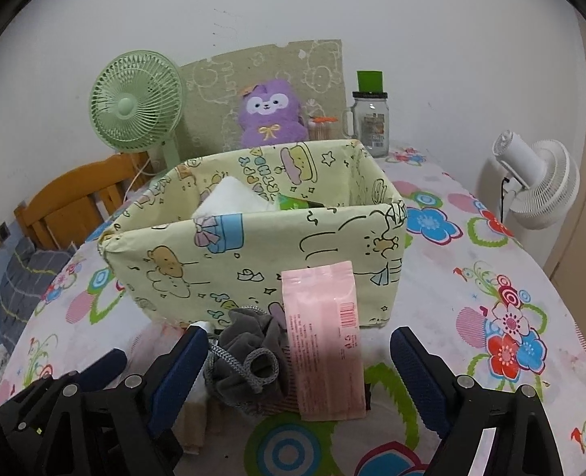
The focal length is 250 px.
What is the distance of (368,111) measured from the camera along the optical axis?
1.417 feet

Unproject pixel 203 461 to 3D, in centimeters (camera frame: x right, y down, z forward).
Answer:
(-5.6, 13.2, 9.7)

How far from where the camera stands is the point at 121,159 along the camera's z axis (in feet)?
1.878

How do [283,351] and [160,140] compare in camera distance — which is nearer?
[283,351]

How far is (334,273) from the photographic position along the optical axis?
129 mm

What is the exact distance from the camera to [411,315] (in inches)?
6.67

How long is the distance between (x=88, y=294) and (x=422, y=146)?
785 millimetres

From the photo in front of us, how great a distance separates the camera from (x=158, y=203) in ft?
0.666

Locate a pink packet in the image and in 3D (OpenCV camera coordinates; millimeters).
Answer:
(325,340), at (17, 53, 121)

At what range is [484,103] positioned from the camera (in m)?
0.486

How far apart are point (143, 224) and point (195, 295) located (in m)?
0.082

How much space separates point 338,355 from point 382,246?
0.062 m

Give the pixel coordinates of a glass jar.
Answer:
[370,118]

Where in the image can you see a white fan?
(540, 186)

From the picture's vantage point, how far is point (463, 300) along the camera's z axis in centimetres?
17.0

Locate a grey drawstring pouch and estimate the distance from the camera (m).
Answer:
[244, 348], 0.110 m

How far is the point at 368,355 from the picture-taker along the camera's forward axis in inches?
5.88

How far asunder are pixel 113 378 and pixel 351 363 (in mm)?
162

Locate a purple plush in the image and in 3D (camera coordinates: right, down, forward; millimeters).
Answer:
(270,114), at (-46, -257, 470)

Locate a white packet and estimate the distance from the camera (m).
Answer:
(232, 199), 0.223 m

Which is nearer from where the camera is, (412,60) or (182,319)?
(182,319)

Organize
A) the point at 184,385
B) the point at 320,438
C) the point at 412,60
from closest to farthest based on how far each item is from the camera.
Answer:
the point at 184,385
the point at 320,438
the point at 412,60

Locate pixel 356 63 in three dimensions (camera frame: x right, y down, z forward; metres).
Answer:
(0.150, -0.430, 0.485)
